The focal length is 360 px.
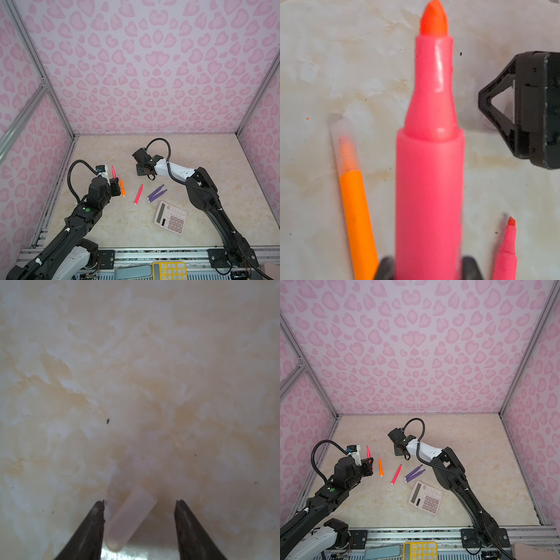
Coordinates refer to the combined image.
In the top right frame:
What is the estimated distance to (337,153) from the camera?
0.845 feet

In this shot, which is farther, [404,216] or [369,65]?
[369,65]

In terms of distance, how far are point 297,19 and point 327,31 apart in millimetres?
26

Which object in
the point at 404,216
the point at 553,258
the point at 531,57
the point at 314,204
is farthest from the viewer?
the point at 553,258

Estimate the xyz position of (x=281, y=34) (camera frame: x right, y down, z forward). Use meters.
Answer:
(-0.111, -0.080, 0.279)

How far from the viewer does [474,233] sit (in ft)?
0.91

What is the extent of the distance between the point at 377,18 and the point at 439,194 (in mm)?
271

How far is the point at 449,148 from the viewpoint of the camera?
2.89 inches

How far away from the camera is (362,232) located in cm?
23.8

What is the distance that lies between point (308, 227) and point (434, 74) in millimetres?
193

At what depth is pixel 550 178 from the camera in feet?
1.04

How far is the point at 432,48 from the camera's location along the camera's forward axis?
0.07 metres

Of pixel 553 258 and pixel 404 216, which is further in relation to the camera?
pixel 553 258

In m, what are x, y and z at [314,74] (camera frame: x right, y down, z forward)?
(-0.082, -0.049, 0.277)

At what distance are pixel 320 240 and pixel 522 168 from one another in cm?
16.9

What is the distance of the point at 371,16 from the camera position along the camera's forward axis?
31.5 cm

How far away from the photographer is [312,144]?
258 millimetres
